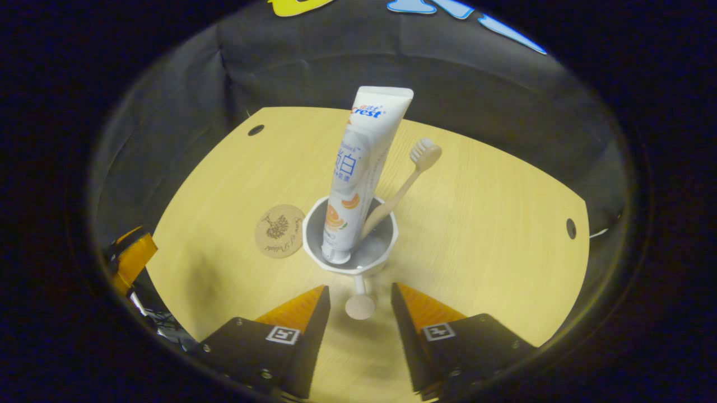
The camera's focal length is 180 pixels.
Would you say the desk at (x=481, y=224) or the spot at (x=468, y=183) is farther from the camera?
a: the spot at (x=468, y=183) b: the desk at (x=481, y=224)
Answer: a
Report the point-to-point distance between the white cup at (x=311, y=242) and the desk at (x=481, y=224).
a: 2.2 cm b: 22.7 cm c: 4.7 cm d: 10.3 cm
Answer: b
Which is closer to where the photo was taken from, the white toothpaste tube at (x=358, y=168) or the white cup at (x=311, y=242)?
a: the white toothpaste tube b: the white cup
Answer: a
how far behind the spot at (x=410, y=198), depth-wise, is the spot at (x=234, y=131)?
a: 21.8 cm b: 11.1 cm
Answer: a
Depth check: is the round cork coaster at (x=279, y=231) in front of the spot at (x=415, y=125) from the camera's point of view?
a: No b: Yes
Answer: b
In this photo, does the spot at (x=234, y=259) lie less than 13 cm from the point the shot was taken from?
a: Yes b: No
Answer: b
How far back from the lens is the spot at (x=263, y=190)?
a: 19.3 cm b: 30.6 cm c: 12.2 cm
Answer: b
